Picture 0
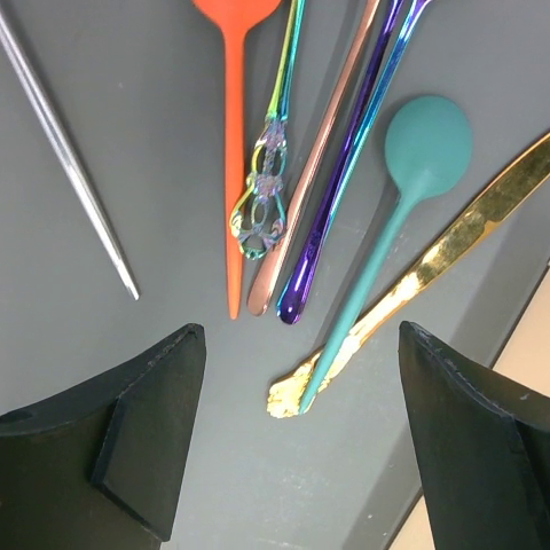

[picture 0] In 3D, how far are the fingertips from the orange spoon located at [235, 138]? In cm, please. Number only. 9.6
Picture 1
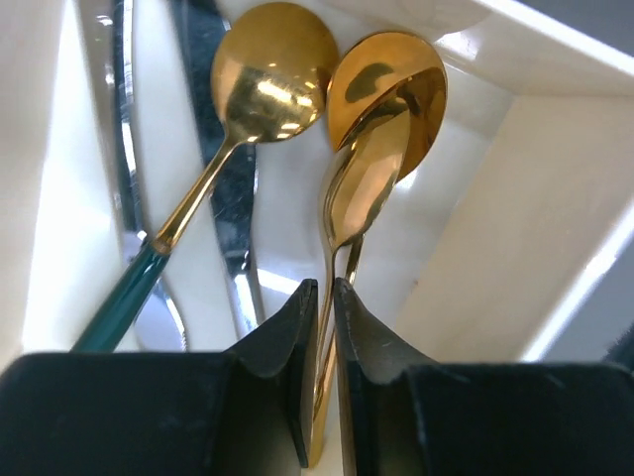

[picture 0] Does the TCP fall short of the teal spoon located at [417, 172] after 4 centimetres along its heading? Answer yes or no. yes
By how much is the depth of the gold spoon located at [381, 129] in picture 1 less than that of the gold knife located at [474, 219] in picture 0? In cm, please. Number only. 10.0
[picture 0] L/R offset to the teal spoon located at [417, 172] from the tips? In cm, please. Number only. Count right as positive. 5.2
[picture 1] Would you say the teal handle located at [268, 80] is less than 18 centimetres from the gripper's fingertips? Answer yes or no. yes
